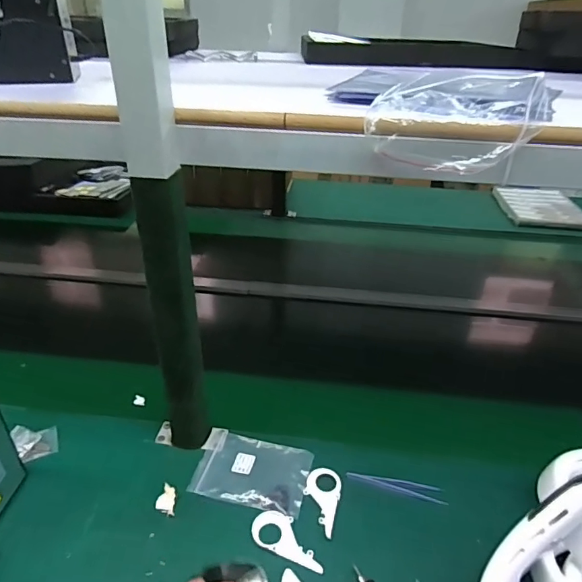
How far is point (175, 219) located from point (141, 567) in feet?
1.282

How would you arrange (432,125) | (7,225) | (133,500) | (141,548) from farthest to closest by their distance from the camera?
(7,225), (133,500), (141,548), (432,125)

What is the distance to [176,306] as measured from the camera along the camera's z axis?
538mm

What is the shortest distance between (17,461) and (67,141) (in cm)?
41.6

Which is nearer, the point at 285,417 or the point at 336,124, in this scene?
the point at 336,124

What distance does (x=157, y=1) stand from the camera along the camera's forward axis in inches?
15.35

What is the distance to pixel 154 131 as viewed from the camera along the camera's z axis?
43.2 cm

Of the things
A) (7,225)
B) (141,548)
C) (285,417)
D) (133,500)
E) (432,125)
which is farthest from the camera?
(7,225)

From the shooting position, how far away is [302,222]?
57.95 inches

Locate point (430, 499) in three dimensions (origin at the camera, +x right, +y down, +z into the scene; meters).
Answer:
(0.182, 0.273, 0.596)

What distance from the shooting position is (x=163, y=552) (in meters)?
0.529

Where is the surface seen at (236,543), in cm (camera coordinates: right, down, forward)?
(-6.4, 29.7, 53.5)

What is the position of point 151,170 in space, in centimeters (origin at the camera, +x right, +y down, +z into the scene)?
(-13.8, -11.9, 45.0)

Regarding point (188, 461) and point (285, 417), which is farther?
point (285, 417)

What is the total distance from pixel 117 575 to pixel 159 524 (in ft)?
0.226

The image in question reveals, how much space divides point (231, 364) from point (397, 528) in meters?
0.925

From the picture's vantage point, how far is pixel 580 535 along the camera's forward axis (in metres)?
0.487

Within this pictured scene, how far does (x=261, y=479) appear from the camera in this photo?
2.007 feet

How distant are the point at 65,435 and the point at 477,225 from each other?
4.417ft

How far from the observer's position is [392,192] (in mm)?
1560

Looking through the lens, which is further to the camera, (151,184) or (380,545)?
(380,545)

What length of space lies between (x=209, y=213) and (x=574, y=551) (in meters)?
1.117

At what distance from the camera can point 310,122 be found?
44.5 centimetres
